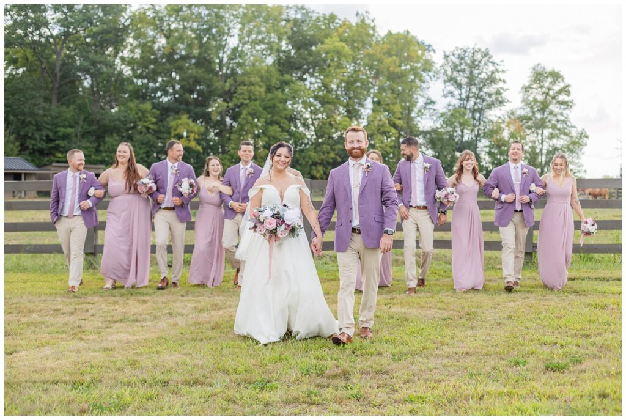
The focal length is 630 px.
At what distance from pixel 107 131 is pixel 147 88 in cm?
407

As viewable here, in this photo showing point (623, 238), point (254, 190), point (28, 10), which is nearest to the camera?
point (254, 190)

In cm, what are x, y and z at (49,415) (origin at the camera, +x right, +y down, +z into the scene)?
(-184, 144, 439)

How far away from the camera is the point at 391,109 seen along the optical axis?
4359 cm

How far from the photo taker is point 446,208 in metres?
9.94

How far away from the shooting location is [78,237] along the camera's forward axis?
9.91 m

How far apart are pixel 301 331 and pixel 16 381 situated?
8.87 ft

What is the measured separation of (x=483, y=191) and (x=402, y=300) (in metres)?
2.49

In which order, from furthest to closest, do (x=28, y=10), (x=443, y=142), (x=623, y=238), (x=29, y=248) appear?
1. (x=443, y=142)
2. (x=28, y=10)
3. (x=29, y=248)
4. (x=623, y=238)

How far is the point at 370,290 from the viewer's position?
667 centimetres

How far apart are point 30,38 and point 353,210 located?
41.8 metres

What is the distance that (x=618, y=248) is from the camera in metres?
12.1

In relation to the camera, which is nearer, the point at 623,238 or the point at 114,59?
the point at 623,238

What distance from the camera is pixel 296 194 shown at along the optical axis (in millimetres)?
7109

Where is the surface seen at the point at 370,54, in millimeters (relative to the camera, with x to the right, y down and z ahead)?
(4106, -11037, 44688)

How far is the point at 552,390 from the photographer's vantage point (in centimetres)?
465

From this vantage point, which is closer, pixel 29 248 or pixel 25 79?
pixel 29 248

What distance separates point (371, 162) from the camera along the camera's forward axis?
21.6 feet

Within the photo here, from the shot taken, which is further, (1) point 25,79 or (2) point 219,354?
(1) point 25,79

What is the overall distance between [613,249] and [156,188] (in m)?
8.59

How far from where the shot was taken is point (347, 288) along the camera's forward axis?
6.51 metres

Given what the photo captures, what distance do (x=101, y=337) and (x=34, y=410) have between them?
96.3 inches

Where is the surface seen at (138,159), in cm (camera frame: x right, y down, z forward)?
(-1104, -321, 3975)
